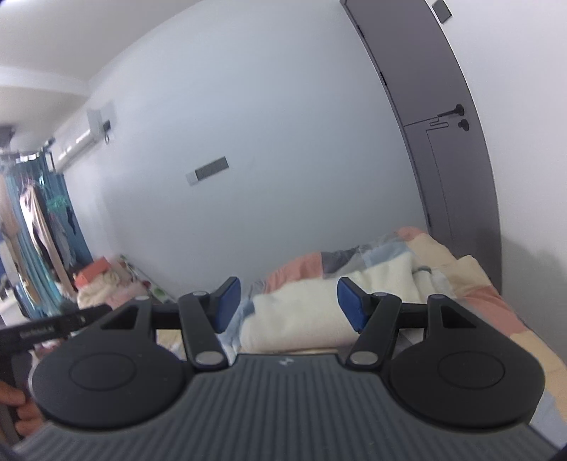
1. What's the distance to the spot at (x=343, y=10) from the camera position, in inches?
59.7 inches
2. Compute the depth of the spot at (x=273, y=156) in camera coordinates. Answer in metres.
1.847 metres
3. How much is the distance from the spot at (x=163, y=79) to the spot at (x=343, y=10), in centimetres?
154.4 centimetres
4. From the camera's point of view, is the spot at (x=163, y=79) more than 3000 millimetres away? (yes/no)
No
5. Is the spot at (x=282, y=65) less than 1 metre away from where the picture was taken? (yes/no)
No
